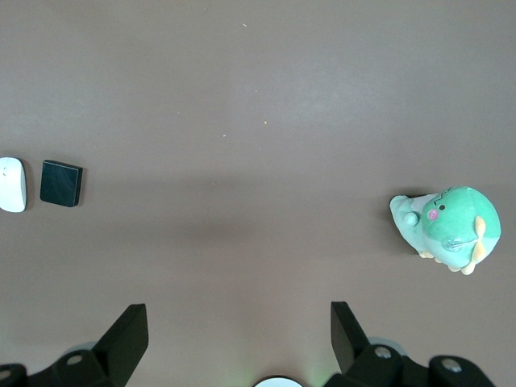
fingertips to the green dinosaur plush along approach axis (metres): 0.29
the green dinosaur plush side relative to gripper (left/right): right
